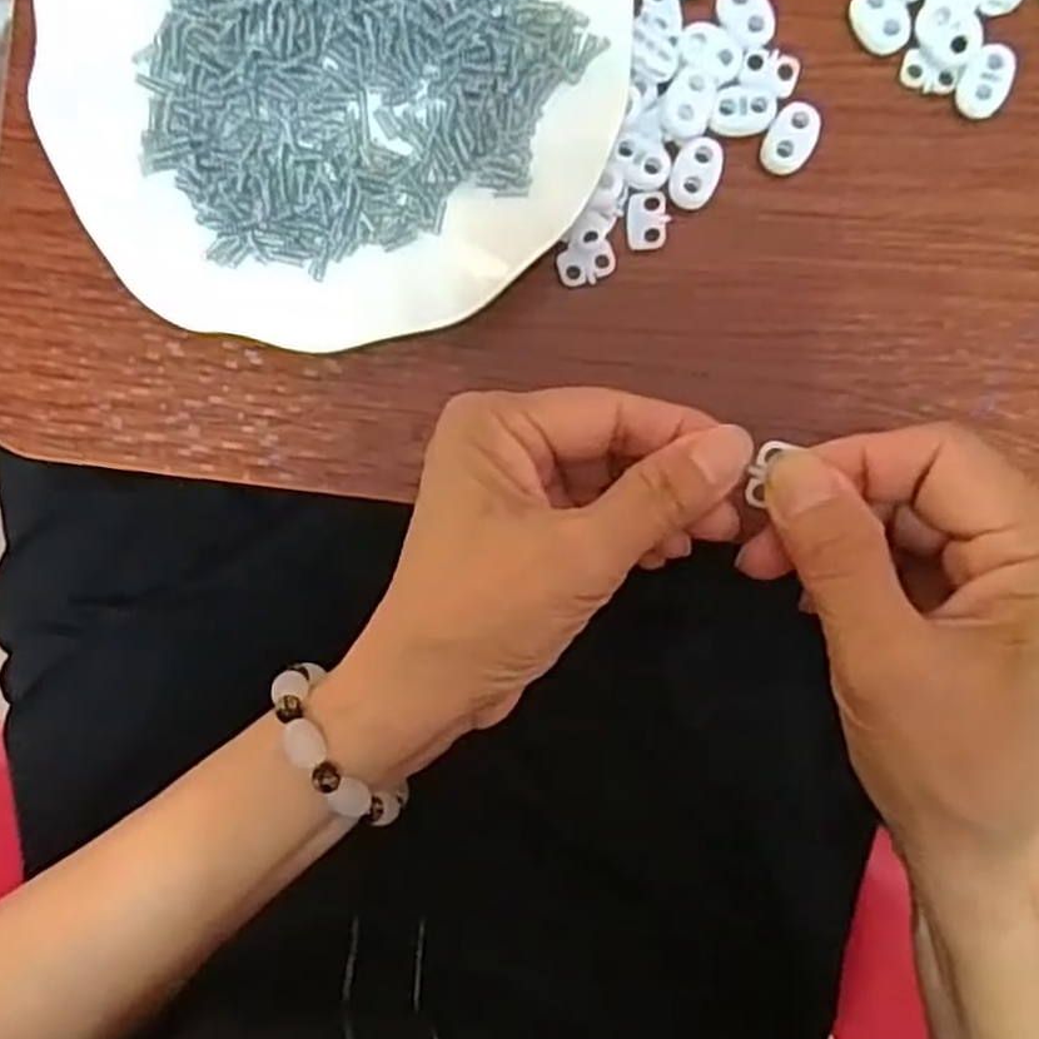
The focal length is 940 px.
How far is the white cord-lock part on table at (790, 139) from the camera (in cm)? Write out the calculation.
Endpoints: (812, 105), (769, 173)
Physical size: about 2.6 cm
Apparent size = sqrt((812 - 769)^2 + (173 - 105)^2) = 80 px
Distance = focal length * physical size / apparent size = 940 * 2.6 / 80 = 30.6 cm
